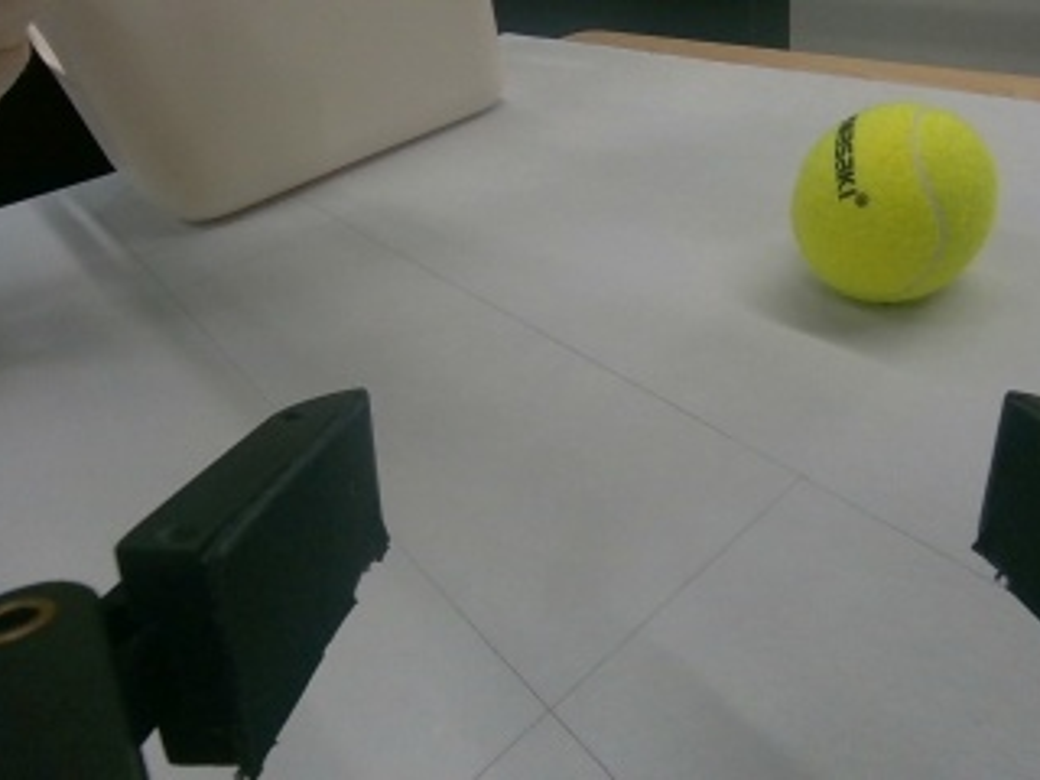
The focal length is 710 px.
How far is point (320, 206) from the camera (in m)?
0.407
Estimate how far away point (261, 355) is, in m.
0.290
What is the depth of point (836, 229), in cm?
22.9
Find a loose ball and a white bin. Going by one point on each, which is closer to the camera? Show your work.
Loose ball: at (895, 203), depth ≈ 21.6 cm
White bin: at (268, 89), depth ≈ 38.1 cm
Compare the depths: 21.6 < 38.1
Answer: loose ball
